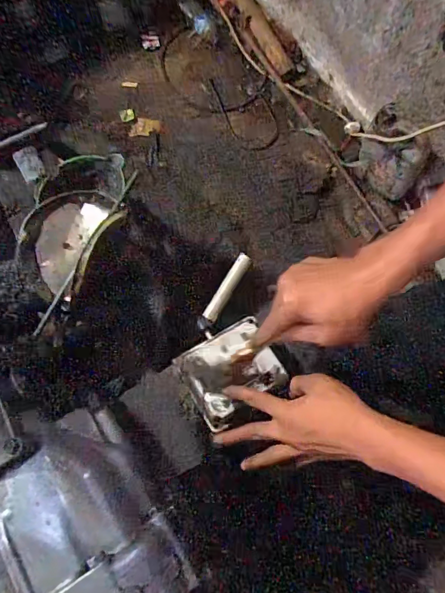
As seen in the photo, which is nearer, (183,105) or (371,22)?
(371,22)

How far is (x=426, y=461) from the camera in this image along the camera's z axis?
33.2 centimetres

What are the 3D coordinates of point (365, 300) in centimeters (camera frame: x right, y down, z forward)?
(13.0, 0.4, 36.0)

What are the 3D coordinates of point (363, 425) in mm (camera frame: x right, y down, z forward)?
(132, 121, 371)

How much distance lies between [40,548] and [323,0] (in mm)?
1475

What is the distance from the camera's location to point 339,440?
15.03 inches

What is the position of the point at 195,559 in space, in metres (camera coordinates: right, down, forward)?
(-0.028, 0.273, 0.412)

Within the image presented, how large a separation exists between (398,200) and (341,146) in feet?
0.921

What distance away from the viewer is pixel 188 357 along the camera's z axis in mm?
505

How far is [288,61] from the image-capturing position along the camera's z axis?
1.403 meters

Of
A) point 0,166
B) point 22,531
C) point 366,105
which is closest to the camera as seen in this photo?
point 22,531

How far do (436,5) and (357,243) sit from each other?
0.624 m

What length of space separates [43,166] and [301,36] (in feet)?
3.532

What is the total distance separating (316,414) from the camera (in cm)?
39.8

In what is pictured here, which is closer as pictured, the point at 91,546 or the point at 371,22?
the point at 91,546

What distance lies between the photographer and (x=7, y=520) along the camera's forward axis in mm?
361

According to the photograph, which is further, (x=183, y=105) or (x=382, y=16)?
(x=183, y=105)

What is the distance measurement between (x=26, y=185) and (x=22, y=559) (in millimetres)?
575

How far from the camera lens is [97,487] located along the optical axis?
15.59 inches

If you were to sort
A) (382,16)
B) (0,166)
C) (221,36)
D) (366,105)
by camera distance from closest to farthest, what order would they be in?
(0,166), (382,16), (366,105), (221,36)

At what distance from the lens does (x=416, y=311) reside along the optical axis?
1.554ft

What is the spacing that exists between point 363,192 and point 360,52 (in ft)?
1.309

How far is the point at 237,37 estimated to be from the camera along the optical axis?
1.405m
